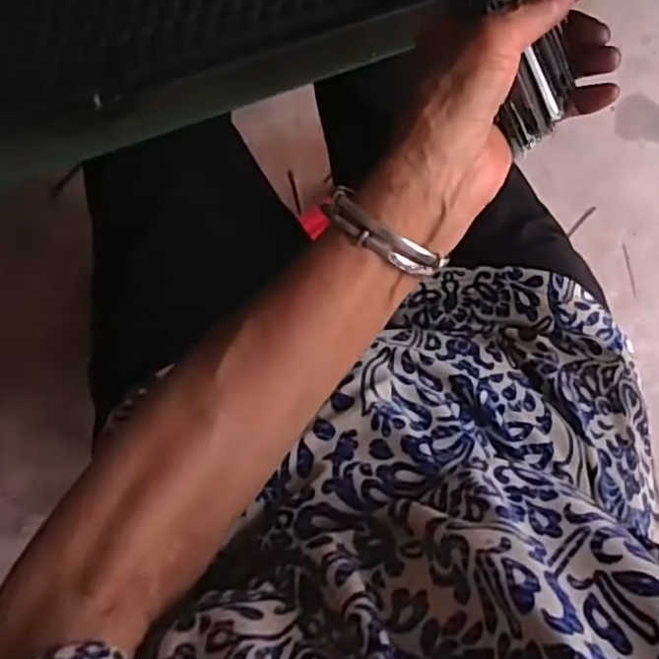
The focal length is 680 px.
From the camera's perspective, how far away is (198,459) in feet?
1.033

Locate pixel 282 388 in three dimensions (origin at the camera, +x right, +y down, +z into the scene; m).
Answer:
(-0.016, 0.020, 0.310)

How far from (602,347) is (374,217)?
25.0 centimetres

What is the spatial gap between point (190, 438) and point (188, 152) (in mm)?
269

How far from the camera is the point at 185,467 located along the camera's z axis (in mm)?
315

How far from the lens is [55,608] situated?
319 millimetres

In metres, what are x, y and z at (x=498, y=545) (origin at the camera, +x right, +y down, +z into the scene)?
(0.067, 0.076, 0.274)

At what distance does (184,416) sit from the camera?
315 mm

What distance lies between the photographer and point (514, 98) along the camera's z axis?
0.298m

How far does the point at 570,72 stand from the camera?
31.1cm

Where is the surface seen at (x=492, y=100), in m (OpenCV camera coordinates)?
(0.071, -0.101, 0.278)

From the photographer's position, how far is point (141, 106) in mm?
401

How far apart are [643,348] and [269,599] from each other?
955mm

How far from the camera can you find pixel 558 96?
0.308 metres

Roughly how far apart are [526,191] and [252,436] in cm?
29.6

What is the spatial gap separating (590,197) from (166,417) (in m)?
0.866

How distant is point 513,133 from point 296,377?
0.484ft

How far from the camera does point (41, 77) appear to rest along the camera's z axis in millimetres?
374
